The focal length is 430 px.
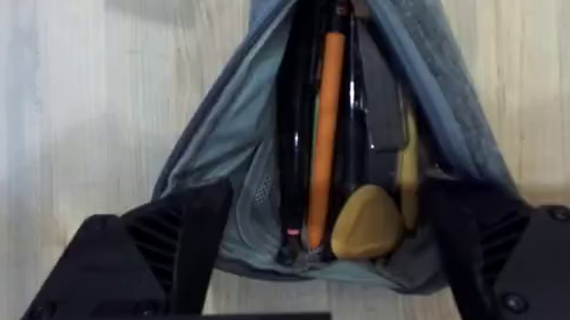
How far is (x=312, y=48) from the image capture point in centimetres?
21.5

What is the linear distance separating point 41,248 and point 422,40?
263 millimetres

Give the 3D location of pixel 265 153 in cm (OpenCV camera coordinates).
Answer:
(-1.0, -0.4, 23.0)

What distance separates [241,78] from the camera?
0.20 meters

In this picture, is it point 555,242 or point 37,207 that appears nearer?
point 555,242

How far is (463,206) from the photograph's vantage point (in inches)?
5.75

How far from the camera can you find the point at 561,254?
11.4cm

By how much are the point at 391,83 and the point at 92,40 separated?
0.19 metres

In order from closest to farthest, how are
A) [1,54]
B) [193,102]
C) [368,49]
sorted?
[368,49] < [193,102] < [1,54]

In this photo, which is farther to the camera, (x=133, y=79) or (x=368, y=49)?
(x=133, y=79)

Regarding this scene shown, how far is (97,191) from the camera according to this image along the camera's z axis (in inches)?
11.06

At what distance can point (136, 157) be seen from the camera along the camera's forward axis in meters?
0.28

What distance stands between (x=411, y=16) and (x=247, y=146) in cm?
10.2

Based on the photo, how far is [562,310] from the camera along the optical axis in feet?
0.32

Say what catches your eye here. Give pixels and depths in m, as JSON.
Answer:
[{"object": "orange pen", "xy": [323, 128], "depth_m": 0.215}]

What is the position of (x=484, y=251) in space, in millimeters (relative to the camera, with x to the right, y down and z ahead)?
(61, 28, 125)

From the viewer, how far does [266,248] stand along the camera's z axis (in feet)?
0.77
